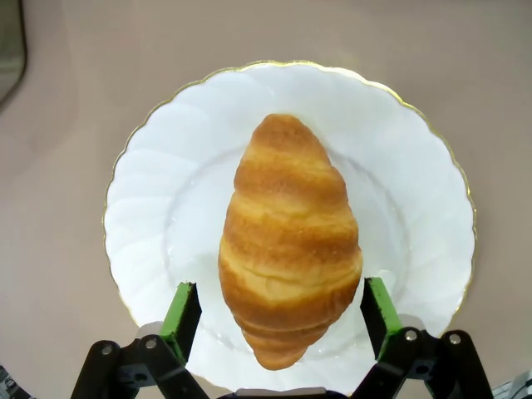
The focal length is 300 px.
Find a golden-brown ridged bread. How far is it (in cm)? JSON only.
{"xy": [287, 233], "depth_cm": 11.7}
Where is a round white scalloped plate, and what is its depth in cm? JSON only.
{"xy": [167, 209], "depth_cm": 16.1}
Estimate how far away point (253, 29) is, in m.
0.133
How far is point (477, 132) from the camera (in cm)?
12.8
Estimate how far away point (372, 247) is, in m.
0.150
